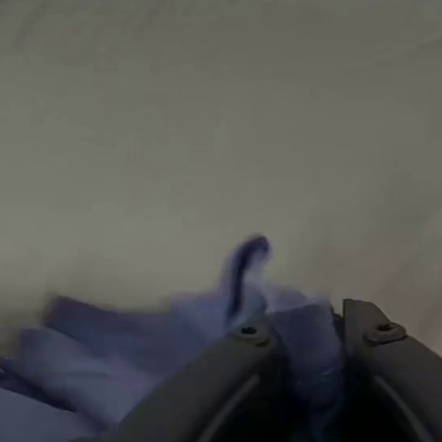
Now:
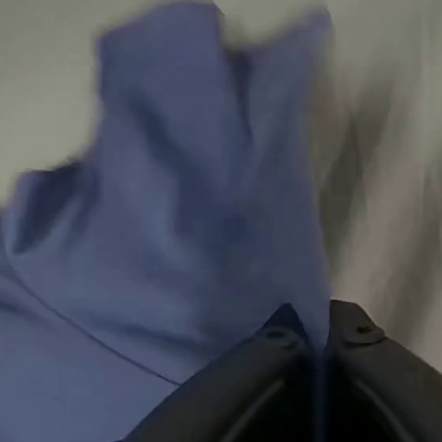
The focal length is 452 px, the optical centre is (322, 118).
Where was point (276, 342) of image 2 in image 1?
on the gripper
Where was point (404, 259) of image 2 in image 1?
hidden
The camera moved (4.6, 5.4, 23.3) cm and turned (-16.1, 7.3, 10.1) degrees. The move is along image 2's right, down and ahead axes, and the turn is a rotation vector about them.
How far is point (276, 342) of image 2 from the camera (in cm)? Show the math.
Same point in image 1: it moves with the camera, so can't triangulate
Depth: about 8.9 cm
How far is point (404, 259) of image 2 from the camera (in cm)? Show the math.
Same point in image 1: hidden, so can't triangulate
Depth: about 18.7 cm
